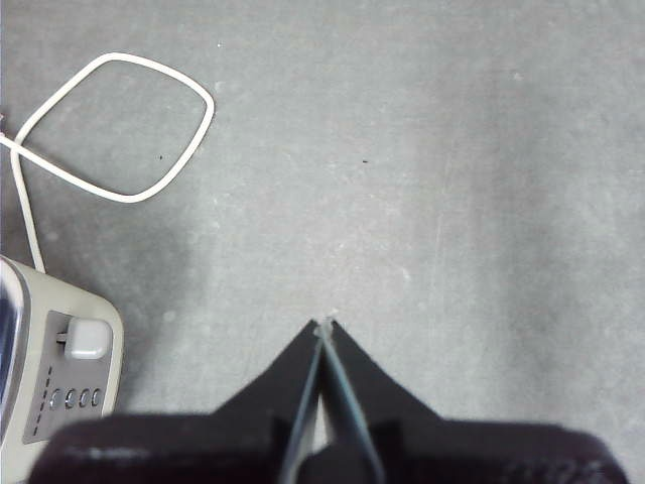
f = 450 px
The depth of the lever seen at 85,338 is 12 in.
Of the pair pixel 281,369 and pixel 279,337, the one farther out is pixel 279,337.
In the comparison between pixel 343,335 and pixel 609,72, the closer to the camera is pixel 343,335.
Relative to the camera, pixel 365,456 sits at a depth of 3 in.
